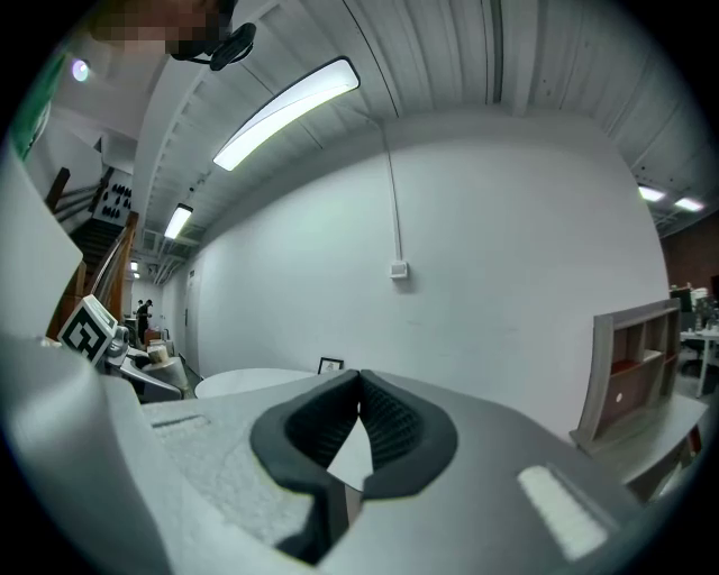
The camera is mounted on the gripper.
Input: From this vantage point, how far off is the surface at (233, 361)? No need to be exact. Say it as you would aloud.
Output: one hundred thirty-nine centimetres
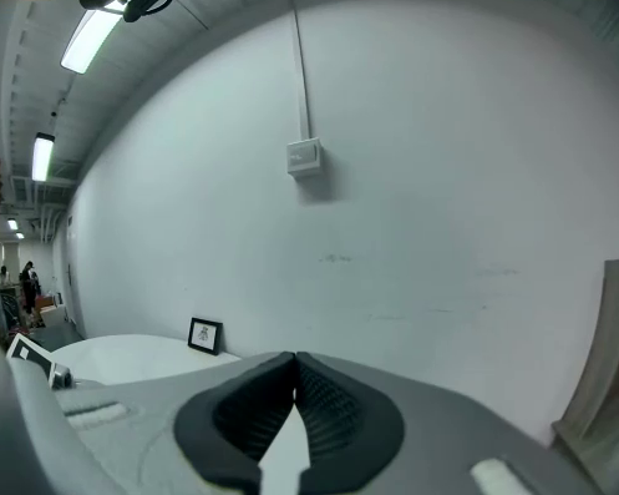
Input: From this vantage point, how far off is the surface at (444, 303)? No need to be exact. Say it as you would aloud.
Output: thirty-nine centimetres
